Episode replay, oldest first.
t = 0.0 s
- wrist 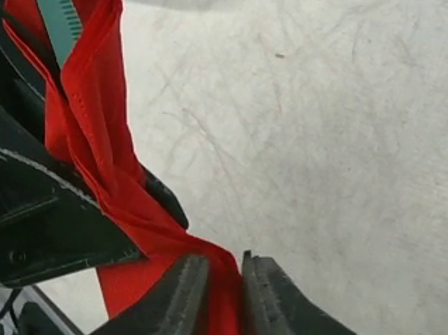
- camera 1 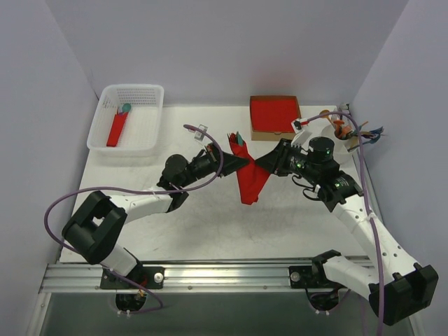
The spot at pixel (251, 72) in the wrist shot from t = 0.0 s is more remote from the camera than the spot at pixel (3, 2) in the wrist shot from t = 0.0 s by thirty-two centimetres.
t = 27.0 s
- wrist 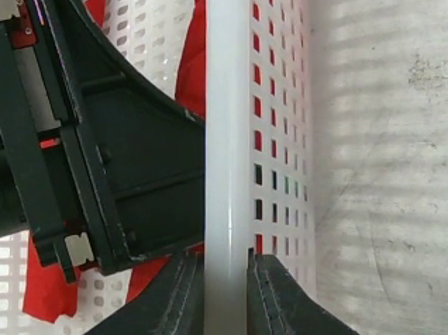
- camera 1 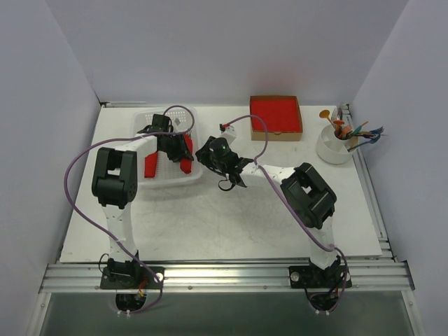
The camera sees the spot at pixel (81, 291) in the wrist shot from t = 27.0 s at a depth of thirty-three centimetres.
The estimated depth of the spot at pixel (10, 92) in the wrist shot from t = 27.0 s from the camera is seventeen centimetres.
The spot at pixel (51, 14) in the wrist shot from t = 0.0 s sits fifteen centimetres from the camera.
